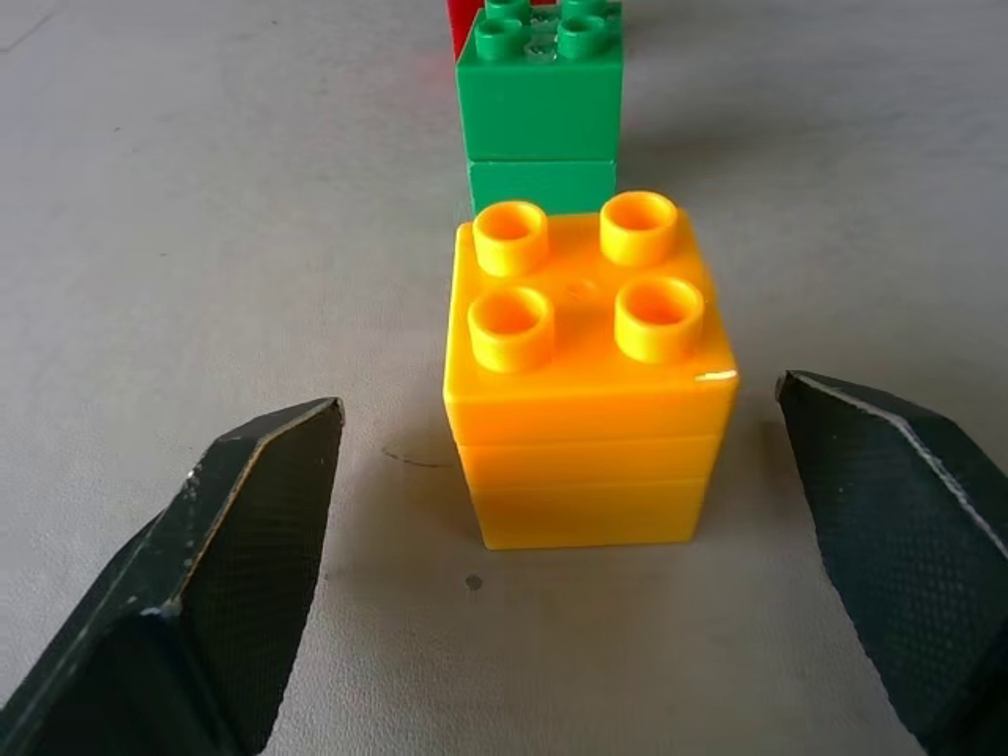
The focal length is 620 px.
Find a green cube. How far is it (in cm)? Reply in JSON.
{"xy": [541, 82], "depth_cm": 11.6}
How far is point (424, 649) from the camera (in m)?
0.086
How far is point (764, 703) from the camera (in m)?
0.079
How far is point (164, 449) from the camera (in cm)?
10.9
